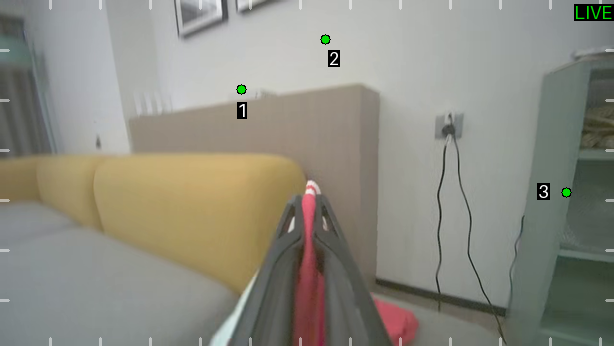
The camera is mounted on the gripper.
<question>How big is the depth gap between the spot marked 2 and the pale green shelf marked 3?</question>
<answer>approx. 46.3 centimeters</answer>
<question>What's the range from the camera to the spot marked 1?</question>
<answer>approx. 126.3 centimeters</answer>
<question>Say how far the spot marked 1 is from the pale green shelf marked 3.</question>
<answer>approx. 133.4 centimeters</answer>
